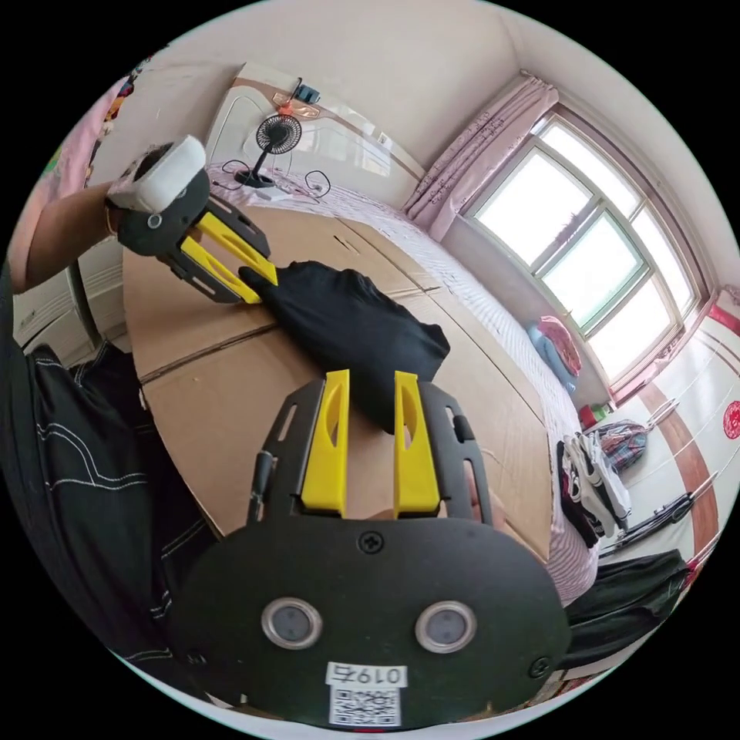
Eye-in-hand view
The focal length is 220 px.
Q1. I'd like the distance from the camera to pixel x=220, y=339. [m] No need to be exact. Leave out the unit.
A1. 0.22

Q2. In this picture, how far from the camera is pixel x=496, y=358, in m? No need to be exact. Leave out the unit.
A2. 0.70

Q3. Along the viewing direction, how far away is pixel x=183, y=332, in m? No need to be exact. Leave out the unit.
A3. 0.20

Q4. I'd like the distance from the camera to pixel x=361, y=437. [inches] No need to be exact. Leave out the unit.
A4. 10

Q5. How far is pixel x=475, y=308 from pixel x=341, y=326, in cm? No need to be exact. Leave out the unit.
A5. 107

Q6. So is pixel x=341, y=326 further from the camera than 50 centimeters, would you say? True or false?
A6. False.

